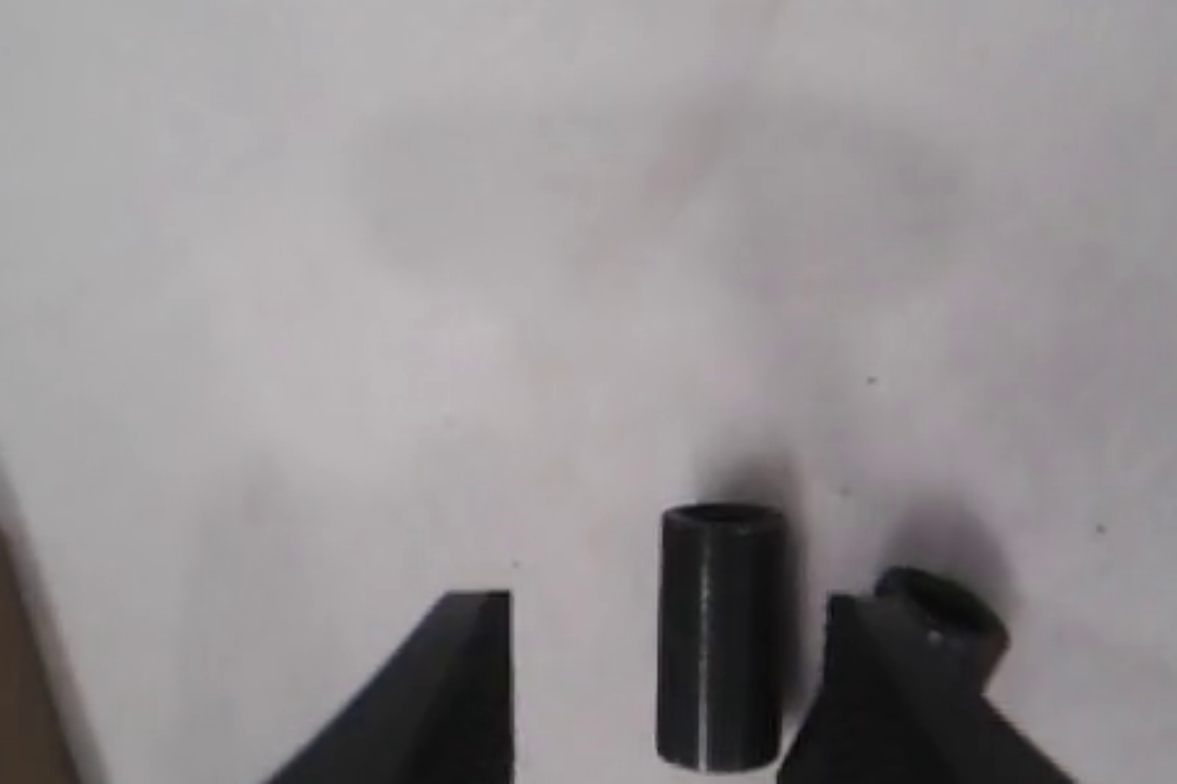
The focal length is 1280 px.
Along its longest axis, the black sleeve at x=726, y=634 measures three centimetres.
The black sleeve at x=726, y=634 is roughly two centimetres across.
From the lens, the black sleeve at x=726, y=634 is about seventeen centimetres away.
